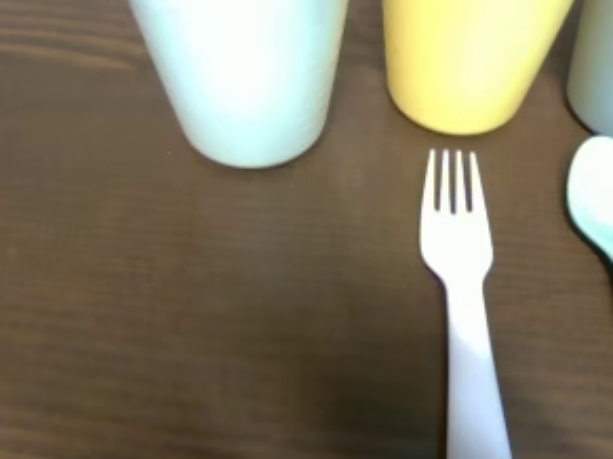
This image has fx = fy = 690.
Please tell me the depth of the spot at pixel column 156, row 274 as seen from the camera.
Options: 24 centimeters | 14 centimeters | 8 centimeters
24 centimeters
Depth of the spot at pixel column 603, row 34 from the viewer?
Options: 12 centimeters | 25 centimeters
25 centimeters
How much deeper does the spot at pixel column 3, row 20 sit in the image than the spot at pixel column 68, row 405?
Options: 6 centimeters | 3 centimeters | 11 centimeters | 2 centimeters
11 centimeters
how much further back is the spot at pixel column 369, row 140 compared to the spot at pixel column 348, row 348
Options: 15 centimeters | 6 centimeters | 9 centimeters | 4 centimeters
6 centimeters
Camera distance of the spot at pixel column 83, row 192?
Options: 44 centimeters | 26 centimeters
26 centimeters
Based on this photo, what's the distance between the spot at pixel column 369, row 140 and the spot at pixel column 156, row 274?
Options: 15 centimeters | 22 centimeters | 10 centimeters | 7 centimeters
10 centimeters
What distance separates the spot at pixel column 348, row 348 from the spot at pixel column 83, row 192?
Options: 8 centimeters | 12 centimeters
12 centimeters
